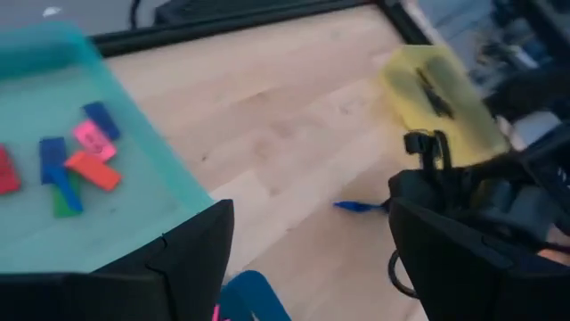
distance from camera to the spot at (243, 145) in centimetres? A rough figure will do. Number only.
39
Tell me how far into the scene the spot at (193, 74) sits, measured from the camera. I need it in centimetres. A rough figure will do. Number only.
40
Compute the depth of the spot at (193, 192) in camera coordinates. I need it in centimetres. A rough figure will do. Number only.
29
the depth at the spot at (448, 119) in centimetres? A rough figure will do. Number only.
63
